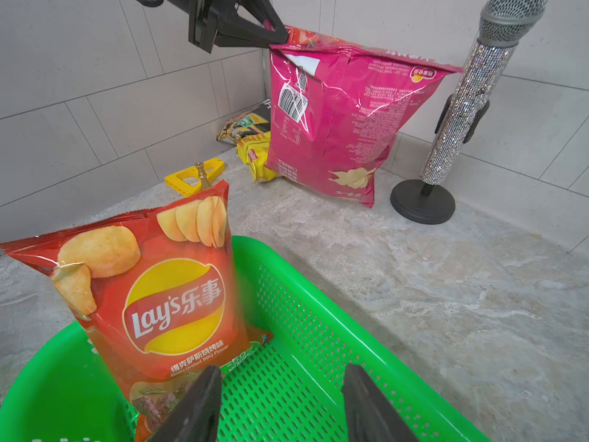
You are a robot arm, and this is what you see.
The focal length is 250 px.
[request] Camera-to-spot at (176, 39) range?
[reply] 544 mm
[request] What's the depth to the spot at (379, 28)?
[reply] 489 mm
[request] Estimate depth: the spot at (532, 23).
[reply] 261 mm
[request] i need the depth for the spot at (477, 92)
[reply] 316 mm
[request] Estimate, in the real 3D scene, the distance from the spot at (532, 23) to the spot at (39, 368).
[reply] 550 mm
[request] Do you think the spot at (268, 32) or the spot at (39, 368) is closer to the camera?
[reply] The spot at (39, 368)
